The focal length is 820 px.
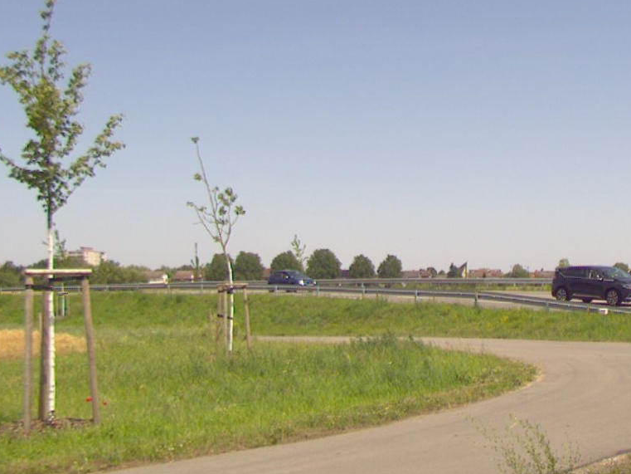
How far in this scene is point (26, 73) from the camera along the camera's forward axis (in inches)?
371

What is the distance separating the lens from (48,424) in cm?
988

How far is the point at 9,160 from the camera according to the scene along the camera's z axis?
9724mm

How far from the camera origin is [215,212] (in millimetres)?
20026

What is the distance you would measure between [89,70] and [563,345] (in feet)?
43.3

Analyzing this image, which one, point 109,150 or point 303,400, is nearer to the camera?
point 109,150

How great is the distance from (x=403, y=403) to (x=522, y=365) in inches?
203

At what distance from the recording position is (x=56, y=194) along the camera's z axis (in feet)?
32.6

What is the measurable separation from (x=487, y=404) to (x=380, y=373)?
289cm

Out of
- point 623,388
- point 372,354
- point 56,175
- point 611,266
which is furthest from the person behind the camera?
point 611,266

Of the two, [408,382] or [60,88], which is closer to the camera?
[60,88]

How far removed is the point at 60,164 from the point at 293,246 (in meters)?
62.4

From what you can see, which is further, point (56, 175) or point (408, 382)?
point (408, 382)

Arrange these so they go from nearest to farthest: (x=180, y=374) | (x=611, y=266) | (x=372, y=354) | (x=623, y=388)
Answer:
1. (x=623, y=388)
2. (x=180, y=374)
3. (x=372, y=354)
4. (x=611, y=266)

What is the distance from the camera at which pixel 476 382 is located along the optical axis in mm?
13060

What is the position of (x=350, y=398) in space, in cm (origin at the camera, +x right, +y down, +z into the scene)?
(51, 217, 1145)

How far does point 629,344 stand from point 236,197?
9.96 metres

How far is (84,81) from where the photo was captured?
10.3m

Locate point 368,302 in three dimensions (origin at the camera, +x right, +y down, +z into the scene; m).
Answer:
(2.48, 2.87, 37.46)

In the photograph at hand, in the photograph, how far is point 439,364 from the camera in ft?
50.4

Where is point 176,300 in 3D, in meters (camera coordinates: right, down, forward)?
(-8.32, 3.77, 51.65)

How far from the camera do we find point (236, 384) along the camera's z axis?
14210 mm

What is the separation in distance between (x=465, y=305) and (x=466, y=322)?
2.85 m
